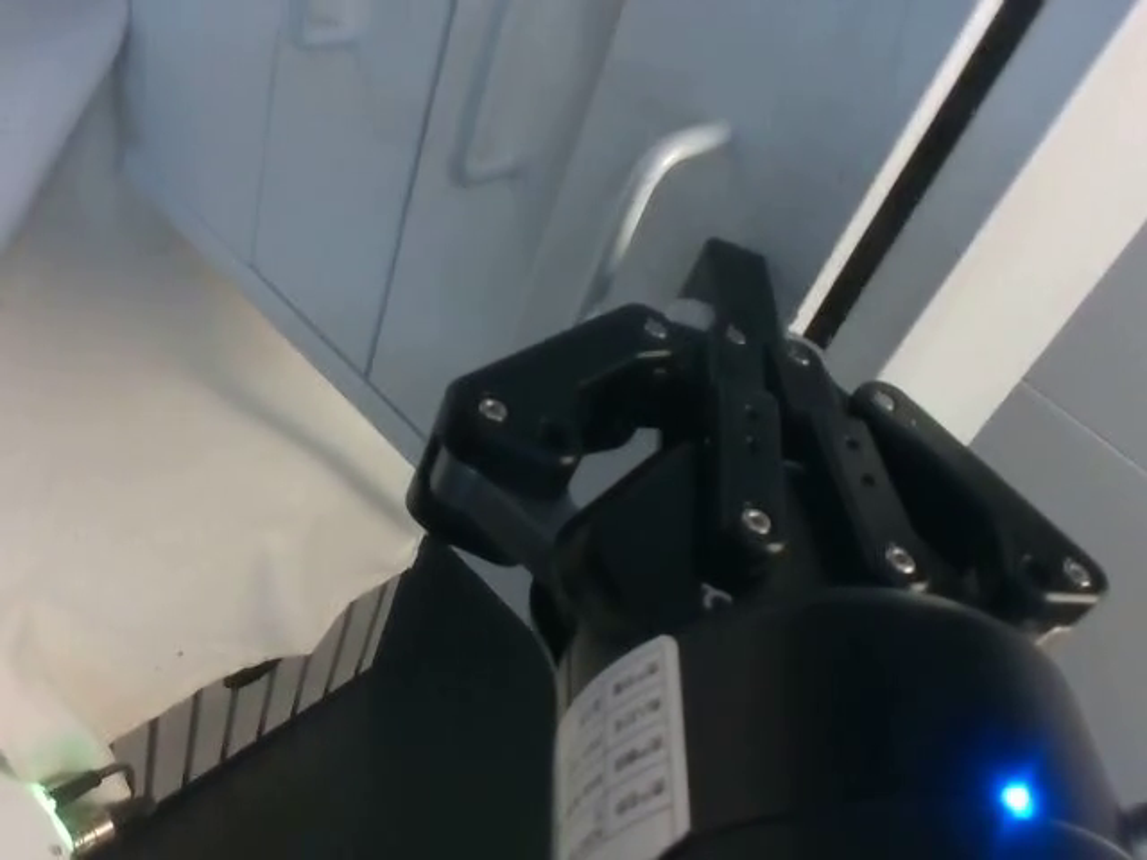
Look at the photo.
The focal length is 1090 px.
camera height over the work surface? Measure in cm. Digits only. 39.0
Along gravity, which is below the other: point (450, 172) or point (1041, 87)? point (450, 172)
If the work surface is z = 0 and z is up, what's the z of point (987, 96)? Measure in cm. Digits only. 32.2
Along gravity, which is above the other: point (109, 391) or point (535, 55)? point (535, 55)
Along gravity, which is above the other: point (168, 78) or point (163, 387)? point (168, 78)
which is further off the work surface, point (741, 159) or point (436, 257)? point (741, 159)
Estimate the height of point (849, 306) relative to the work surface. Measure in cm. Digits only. 32.2
